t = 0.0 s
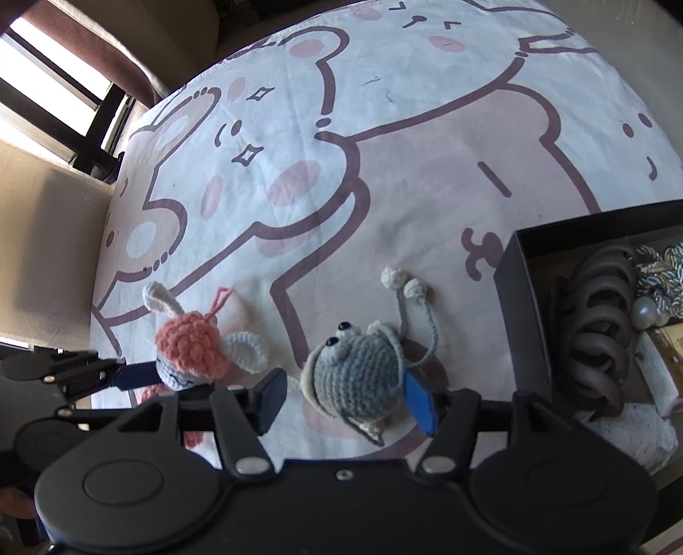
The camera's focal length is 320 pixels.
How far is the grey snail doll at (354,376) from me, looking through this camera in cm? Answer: 12.8 cm
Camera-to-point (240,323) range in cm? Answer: 22.9 cm
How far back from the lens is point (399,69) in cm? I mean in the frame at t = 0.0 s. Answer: 25.1 cm
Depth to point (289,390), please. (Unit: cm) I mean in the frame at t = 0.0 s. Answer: 20.5 cm
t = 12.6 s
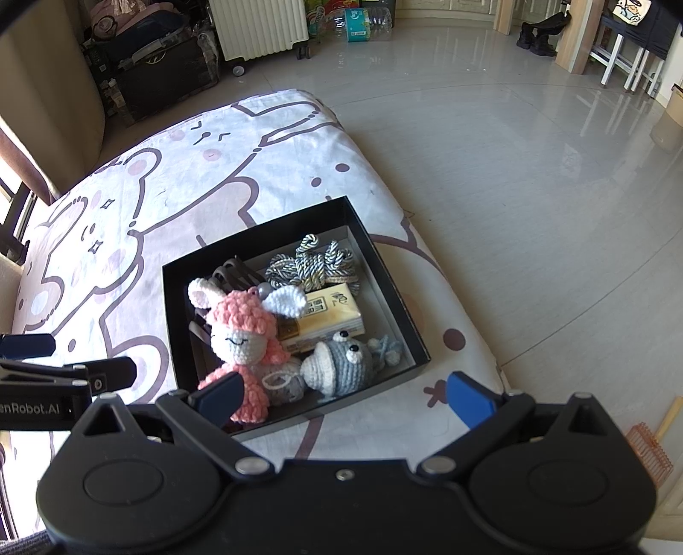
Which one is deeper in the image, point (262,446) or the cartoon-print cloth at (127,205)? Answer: The cartoon-print cloth at (127,205)
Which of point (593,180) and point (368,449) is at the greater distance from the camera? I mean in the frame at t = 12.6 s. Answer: Point (593,180)
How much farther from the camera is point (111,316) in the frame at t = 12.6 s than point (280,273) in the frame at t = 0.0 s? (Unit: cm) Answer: 9.5 cm
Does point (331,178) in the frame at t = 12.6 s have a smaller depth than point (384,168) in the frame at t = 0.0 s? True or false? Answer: False
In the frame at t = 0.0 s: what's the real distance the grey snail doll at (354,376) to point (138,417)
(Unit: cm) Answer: 8.5 cm
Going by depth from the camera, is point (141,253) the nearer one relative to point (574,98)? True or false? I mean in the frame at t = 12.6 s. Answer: True
